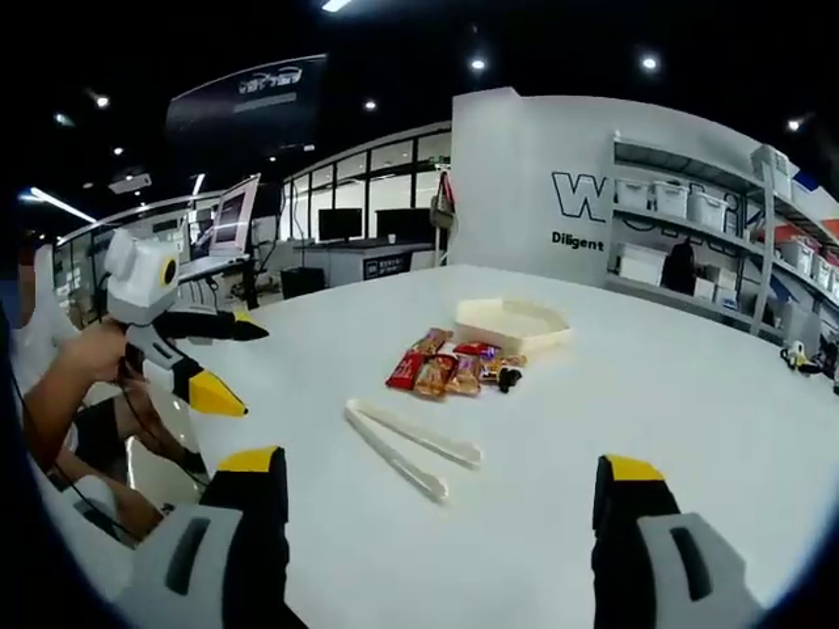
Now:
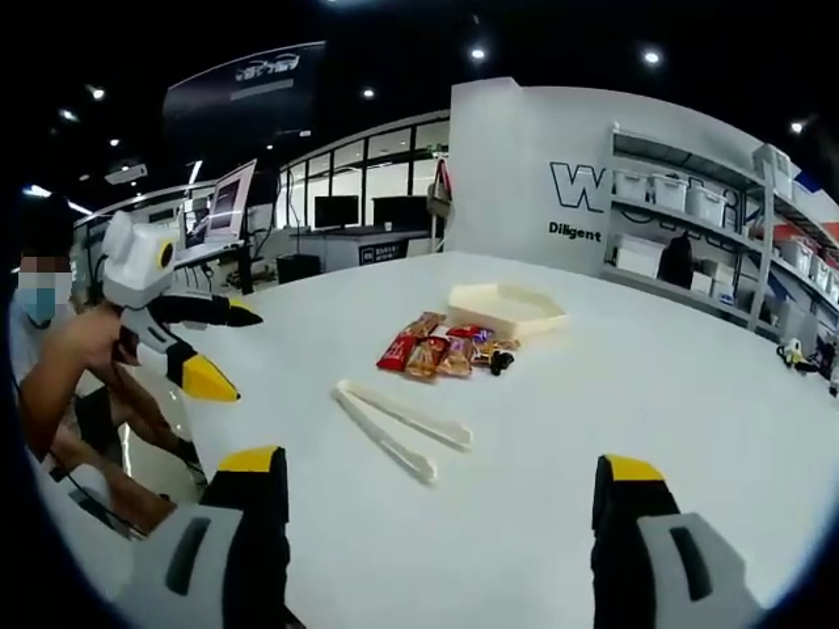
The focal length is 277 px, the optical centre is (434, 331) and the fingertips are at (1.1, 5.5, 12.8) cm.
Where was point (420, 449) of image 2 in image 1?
[432, 468]
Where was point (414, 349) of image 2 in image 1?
[423, 367]
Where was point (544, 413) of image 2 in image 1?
[552, 429]
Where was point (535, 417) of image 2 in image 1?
[543, 433]
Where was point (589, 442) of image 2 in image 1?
[594, 455]
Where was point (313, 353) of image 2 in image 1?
[321, 370]
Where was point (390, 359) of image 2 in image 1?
[398, 378]
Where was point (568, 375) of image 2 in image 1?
[574, 390]
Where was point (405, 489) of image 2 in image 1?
[416, 507]
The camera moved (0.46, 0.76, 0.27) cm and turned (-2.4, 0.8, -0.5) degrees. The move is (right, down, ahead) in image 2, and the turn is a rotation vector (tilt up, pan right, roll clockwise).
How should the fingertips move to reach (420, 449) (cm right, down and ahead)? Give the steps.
Match in image 1: (432, 468)
Lens distortion: small
Without the rotation = (432, 468) rotated by (2.4, -0.8, 0.5) degrees = (427, 454)
Disparity in x = 427 − 420 = 7 px, too small to triangulate
Estimated depth ≈ 20.3 cm
Right of the camera ≈ -1.1 cm
Down from the camera ≈ 9.2 cm
From the fingertips = (right, down, depth) − fingertips = (-1.1, 9.2, 20.3) − (1.1, 5.5, 12.8) = (-2.2, 3.7, 7.5) cm
Between the fingers? no
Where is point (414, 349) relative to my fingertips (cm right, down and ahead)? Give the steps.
Match in image 1: (423, 367)
Lens distortion: small
Without the rotation = (423, 367) rotated by (2.4, -0.8, 0.5) degrees = (419, 355)
Disparity in y = 355 − 349 = 6 px, too small to triangulate
Estimated depth ≈ 32.5 cm
Right of the camera = (x − centre x) × depth / focal length = (414 − 434) × 32.5 / 277 = -2.3 cm
Down from the camera = (y − centre y) × depth / focal length = (349 − 331) × 32.5 / 277 = 2.1 cm
From the fingertips = (right, down, depth) − fingertips = (-2.3, 2.1, 32.5) − (1.1, 5.5, 12.8) = (-3.4, -3.4, 19.7) cm
Between the fingers? no
